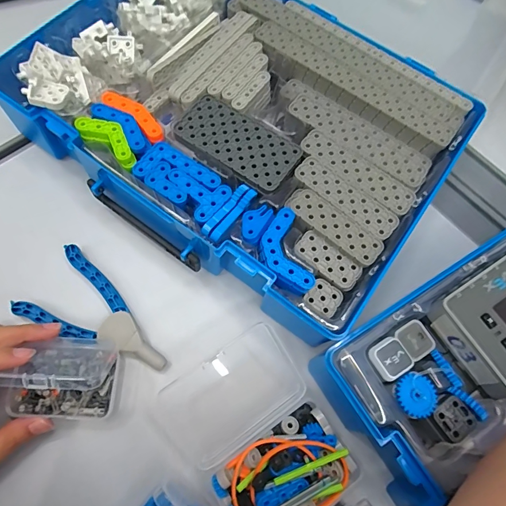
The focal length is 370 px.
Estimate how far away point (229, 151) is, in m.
0.297
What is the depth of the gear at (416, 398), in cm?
23.6
